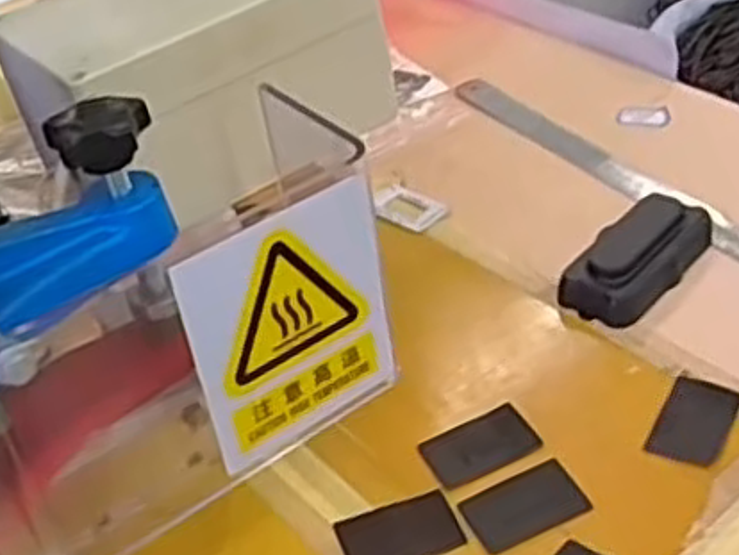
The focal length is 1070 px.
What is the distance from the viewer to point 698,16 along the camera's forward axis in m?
2.269

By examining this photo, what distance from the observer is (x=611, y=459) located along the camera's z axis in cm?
52.1

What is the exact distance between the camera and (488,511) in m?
0.510

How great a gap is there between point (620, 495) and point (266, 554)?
6.59 inches

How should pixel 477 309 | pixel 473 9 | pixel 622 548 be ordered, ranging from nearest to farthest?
pixel 622 548 → pixel 477 309 → pixel 473 9

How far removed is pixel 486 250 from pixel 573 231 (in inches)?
2.26

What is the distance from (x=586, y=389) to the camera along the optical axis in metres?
0.562

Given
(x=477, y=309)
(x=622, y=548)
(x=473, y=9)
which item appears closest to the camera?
(x=622, y=548)

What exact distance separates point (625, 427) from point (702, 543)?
0.246 ft

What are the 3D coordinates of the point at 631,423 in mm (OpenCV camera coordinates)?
(133, 74, 538)

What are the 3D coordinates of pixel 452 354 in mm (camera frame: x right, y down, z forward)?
(47, 43, 600)

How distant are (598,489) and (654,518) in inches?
1.16

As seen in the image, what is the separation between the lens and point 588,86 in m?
0.835

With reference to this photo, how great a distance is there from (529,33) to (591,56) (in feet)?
0.257

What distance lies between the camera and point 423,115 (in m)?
0.814

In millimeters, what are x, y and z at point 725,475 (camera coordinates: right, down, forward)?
(170, 94, 505)

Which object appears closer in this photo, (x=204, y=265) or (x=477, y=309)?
(x=204, y=265)

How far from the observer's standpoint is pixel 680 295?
61.2 cm

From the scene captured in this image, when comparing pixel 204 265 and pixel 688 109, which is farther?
pixel 688 109

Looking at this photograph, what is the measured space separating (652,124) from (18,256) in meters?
0.524

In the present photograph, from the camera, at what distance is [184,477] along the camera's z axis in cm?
45.2

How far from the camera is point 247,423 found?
40.3 cm
